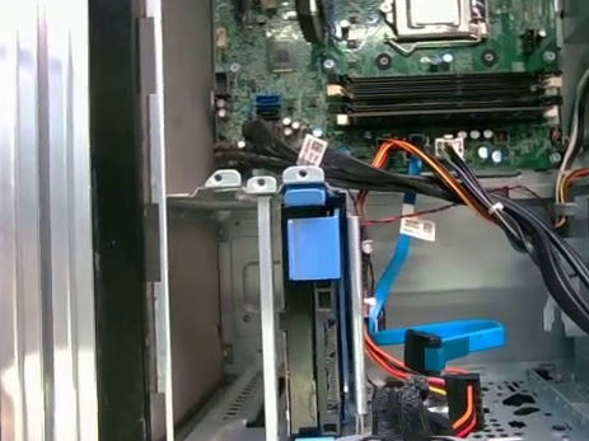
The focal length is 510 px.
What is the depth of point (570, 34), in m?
0.358
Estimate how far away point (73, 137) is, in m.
0.374
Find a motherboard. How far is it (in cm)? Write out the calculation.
Location: (374, 23)
Opposite edges: (215, 38), (555, 38)
Size in pixels = 555 − 215 = 340 px
Actual size ≈ 24.1 cm
Depth = focal length × actual size / size in pixels = 510 × 24.1 / 340 = 36.1 cm
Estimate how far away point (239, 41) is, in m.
0.356
